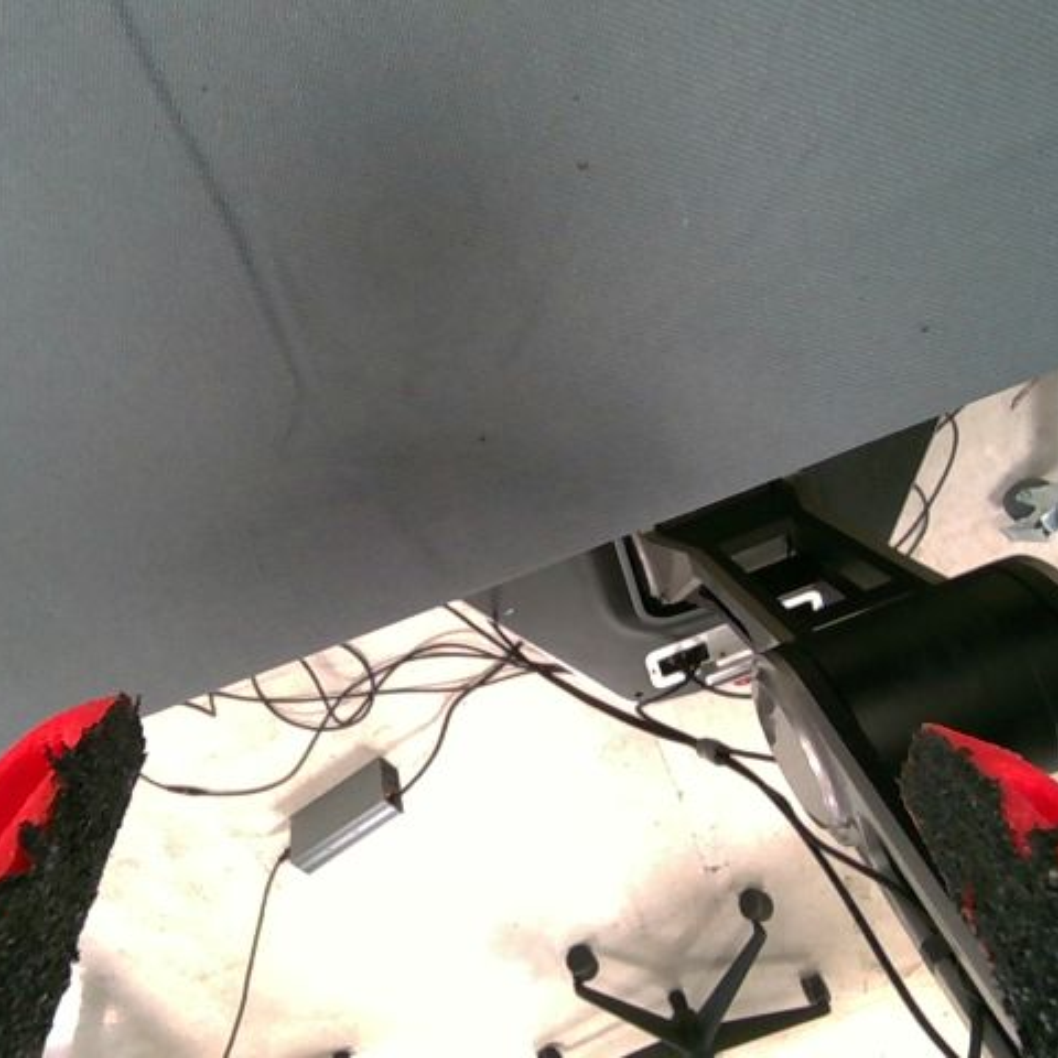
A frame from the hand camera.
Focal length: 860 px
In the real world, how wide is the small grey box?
0.3 feet
